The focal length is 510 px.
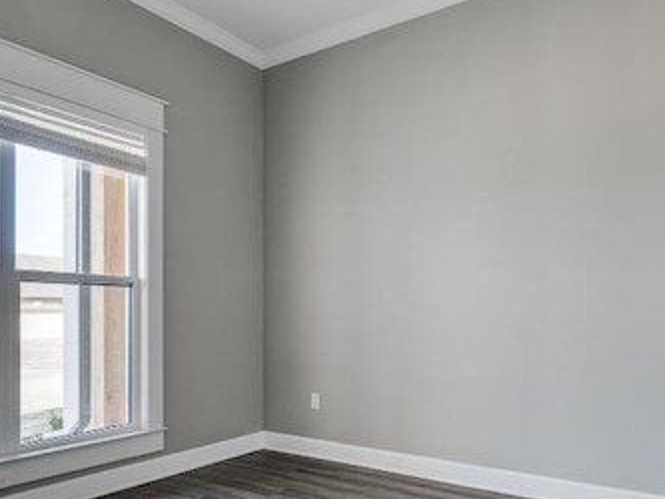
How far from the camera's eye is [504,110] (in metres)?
3.26

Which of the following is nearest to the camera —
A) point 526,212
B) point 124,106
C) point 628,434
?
point 628,434

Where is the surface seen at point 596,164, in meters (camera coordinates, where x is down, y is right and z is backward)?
(-0.48, 1.52, -2.83)

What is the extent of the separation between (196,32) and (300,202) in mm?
1405

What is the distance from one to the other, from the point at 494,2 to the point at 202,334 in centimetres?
307

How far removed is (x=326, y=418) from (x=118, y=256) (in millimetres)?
1867

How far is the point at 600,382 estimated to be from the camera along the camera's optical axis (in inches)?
105

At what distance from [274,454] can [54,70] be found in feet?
9.76

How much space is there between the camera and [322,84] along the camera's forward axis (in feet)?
14.1

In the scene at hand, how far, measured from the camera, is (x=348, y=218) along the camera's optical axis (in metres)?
4.01

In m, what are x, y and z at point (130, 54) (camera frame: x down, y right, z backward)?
(-1.24, -1.27, -3.83)

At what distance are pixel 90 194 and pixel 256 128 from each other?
150 centimetres

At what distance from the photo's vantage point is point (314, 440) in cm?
398

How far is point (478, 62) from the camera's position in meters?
3.43

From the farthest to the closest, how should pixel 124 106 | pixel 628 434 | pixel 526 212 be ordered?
1. pixel 124 106
2. pixel 526 212
3. pixel 628 434

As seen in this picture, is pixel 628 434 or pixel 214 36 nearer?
pixel 628 434

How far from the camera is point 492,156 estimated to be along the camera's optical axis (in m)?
3.28

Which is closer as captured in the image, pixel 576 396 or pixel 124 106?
pixel 576 396

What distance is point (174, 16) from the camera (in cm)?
408

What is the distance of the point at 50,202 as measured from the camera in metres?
3.42

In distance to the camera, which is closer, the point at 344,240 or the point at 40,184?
the point at 40,184

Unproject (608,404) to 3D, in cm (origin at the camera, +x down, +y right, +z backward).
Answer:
(87, 156, -262)

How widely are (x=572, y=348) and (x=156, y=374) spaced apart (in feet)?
9.09
